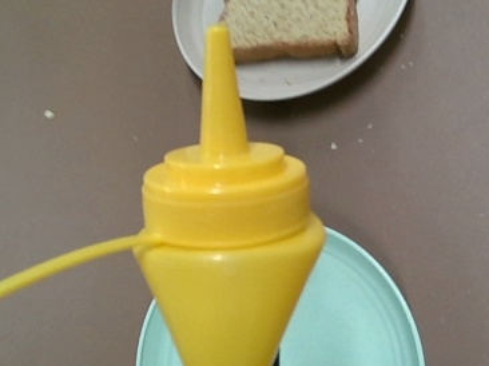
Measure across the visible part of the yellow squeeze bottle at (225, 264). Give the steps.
Real size ≈ 4.0 cm
Opposite edges: (151, 288), (323, 233)
Size in pixels = sqrt((323 - 151)^2 + (288 - 233)^2) = 181 px
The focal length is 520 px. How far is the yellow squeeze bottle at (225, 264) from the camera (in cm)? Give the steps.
Distance = focal length * real size / size in pixels = 520 * 4.0 / 181 = 11.5 cm
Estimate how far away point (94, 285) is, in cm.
42.3
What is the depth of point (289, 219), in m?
0.11
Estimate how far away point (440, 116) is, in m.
0.36
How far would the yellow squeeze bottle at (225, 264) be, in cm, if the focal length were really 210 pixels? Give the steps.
Distance = focal length * real size / size in pixels = 210 * 4.0 / 181 = 4.6 cm
